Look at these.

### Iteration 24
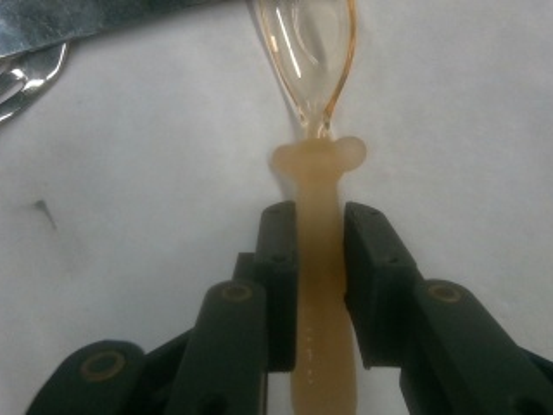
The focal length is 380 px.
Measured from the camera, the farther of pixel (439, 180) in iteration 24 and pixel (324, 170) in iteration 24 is pixel (439, 180) in iteration 24.

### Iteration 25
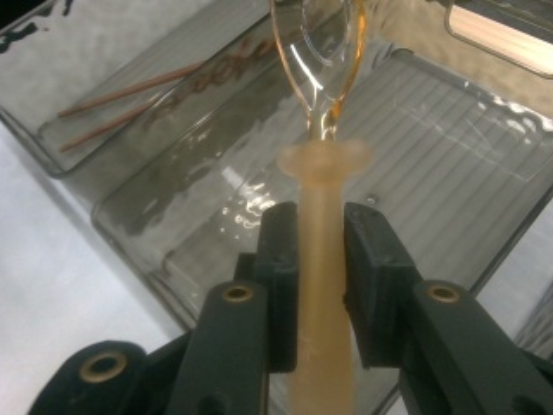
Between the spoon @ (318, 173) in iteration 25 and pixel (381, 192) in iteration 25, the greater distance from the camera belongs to pixel (381, 192) in iteration 25.

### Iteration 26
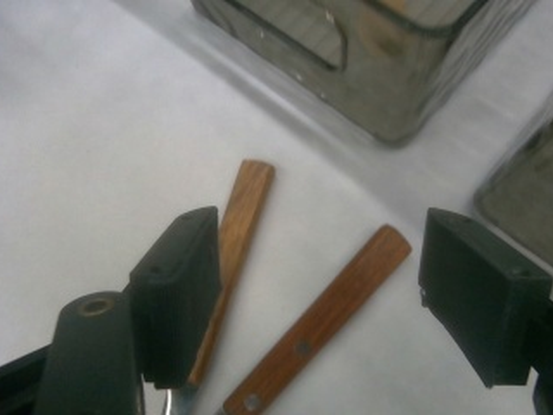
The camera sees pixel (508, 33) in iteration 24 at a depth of 4 inches.
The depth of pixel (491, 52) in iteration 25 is 10 inches.

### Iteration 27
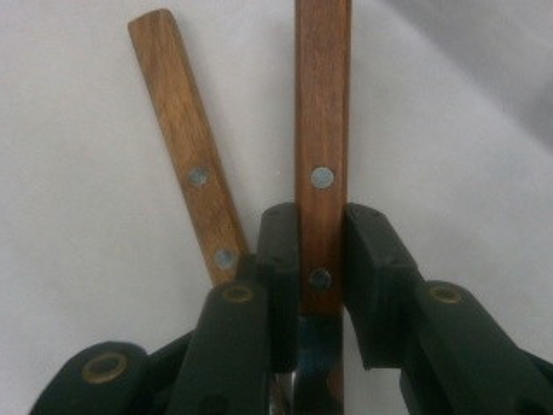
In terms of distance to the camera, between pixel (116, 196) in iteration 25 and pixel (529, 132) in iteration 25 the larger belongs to pixel (529, 132) in iteration 25.
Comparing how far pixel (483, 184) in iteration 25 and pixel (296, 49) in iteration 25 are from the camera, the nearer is pixel (296, 49) in iteration 25.
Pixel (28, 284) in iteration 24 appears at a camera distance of 4 inches.
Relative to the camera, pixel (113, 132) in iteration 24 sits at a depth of 4 inches.
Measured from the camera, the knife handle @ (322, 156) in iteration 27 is 3 inches away.
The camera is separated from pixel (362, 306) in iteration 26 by 6 inches.
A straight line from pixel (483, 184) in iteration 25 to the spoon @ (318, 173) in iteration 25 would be 8 inches long.
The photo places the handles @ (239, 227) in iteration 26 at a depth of 6 inches.
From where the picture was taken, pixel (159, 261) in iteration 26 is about 3 inches away.
